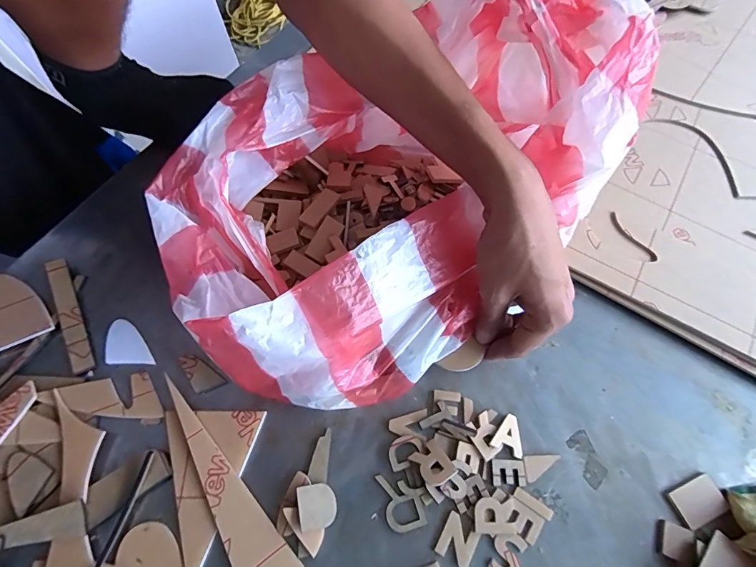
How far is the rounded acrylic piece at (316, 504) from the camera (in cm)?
29.1
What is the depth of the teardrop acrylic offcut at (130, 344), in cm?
33.9
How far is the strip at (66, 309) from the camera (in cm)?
34.7
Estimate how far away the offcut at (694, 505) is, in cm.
30.3
